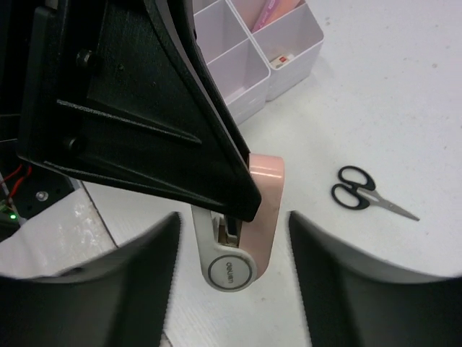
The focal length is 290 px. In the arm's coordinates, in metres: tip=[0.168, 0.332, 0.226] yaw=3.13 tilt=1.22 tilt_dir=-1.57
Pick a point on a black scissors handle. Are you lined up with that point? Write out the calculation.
Black scissors handle: at (369, 186)
Going straight down, the gripper lands at: (234, 212)
Gap right in the image ≈ 0.171 m
Gap up in the image ≈ 0.083 m
Image right, in the arm's axes = (cos(yaw), sin(yaw)) = (cos(3.13), sin(3.13)) = (-1.000, 0.012)
Image up, in the arm's axes = (-sin(yaw), cos(yaw)) = (-0.012, -1.000)
Move = gap right × image right + gap up × image up = 0.171 × (-1.000, 0.012) + 0.083 × (-0.012, -1.000) = (-0.172, -0.081) m
Goal = tip + move = (0.168, 0.332) + (-0.172, -0.081) = (-0.004, 0.251) m
Length of the move = √((-0.172)² + (-0.081)²) = 0.190 m
Lined up (within 0.02 m)? 0.190 ≥ 0.02, so no
